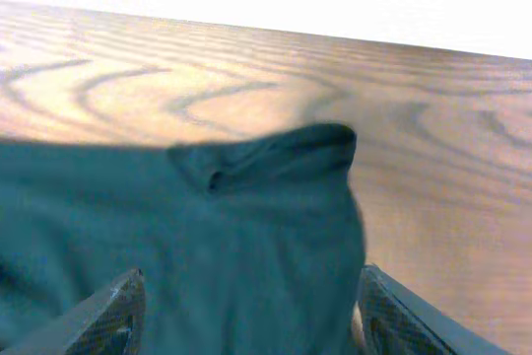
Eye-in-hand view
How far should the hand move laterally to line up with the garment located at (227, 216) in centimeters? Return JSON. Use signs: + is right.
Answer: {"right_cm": -2.2}
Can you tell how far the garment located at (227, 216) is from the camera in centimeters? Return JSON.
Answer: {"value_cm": 29.6}
